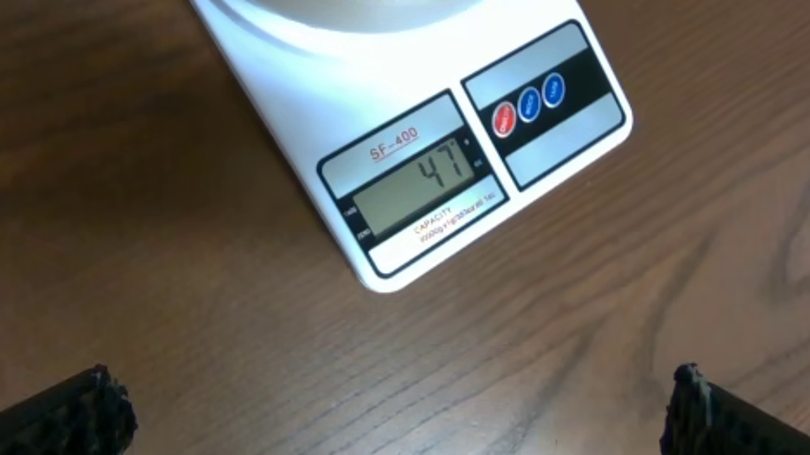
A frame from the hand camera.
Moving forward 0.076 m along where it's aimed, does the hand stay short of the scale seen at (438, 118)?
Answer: yep
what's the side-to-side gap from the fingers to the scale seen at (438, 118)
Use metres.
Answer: 0.016 m right
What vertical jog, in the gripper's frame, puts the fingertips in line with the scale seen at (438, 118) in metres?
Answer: 0.003 m up
